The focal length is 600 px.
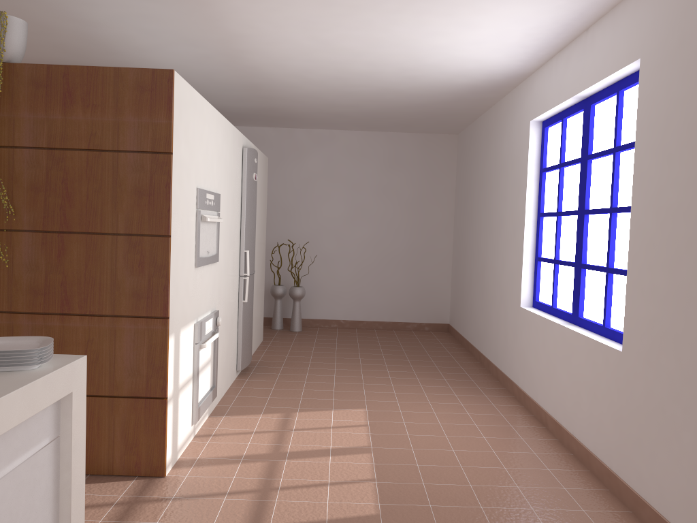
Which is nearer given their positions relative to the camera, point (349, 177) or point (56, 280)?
point (56, 280)

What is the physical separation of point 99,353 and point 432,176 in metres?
5.41

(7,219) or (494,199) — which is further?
(494,199)

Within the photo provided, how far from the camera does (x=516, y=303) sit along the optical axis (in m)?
4.80

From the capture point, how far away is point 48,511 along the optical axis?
6.34 ft

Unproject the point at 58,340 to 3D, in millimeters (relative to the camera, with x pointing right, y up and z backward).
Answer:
(-1418, -385, -2956)

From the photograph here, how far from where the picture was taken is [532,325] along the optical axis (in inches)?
173

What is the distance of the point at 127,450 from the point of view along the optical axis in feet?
9.81

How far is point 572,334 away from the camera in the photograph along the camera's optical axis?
363 centimetres

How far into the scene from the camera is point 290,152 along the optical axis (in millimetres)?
7592

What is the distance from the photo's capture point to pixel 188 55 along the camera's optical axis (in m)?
4.45

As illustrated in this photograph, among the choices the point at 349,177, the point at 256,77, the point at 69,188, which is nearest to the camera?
the point at 69,188

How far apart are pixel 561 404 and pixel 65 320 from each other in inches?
114

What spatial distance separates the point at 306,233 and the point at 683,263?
5521 millimetres

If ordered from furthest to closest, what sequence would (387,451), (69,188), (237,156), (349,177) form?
1. (349,177)
2. (237,156)
3. (387,451)
4. (69,188)

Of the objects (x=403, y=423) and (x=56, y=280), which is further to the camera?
(x=403, y=423)

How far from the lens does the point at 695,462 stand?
2.35 metres

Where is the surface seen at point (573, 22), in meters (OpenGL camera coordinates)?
(1.29, 1.37, -3.47)

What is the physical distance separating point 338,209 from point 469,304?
2.13 meters

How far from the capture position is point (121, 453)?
9.81ft

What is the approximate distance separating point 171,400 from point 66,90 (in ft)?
5.23

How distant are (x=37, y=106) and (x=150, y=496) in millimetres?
1920

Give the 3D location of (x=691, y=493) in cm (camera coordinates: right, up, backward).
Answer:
(135, -91, -237)
